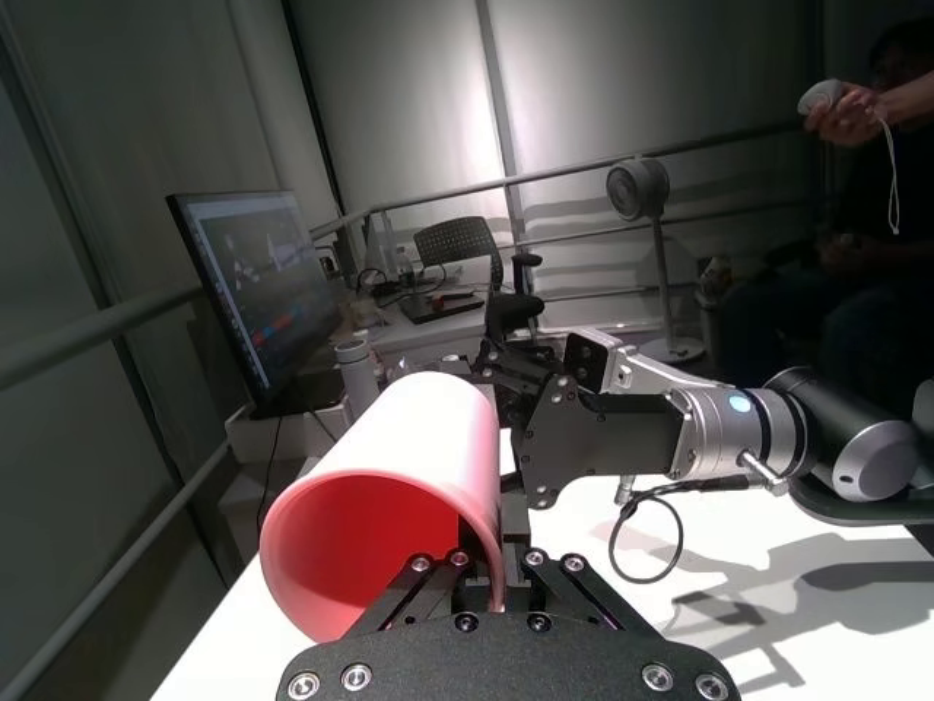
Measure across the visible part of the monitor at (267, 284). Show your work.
True size ≈ 35.4 cm
Edge pixels: (228, 194), (302, 364)
Apparent size = √((302 - 228)² + (364 - 194)²) = 185 px
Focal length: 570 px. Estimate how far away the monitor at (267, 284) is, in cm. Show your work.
Depth = focal length · true size / apparent size = 570 · 35.4 / 185 = 109.1 cm
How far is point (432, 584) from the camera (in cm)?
13.4
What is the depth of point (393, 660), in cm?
9.9
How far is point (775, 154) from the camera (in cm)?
275.7
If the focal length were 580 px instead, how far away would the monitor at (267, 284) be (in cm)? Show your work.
Depth = focal length · true size / apparent size = 580 · 35.4 / 185 = 111.0 cm
